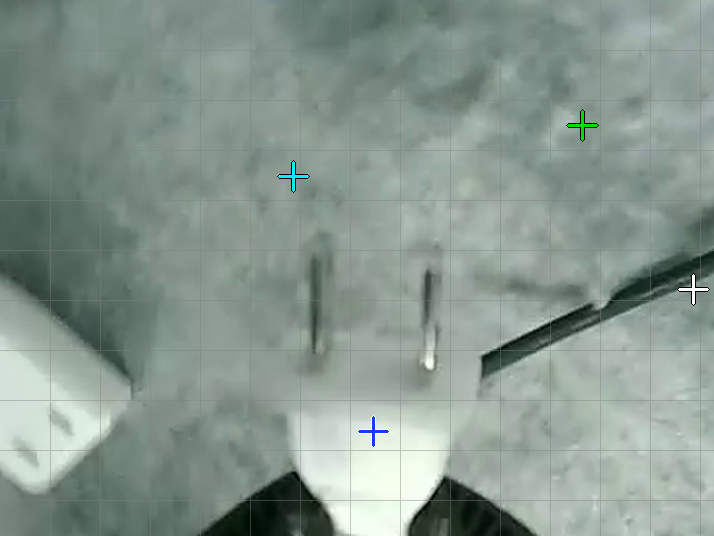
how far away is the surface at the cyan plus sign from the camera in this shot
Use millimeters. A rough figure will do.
206
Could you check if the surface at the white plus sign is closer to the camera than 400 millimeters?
Yes
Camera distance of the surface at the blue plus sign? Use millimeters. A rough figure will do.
105
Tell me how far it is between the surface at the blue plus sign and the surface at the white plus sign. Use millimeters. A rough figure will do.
132
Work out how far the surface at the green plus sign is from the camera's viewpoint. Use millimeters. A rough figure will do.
198
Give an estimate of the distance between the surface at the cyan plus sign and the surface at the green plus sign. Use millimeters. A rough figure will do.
67
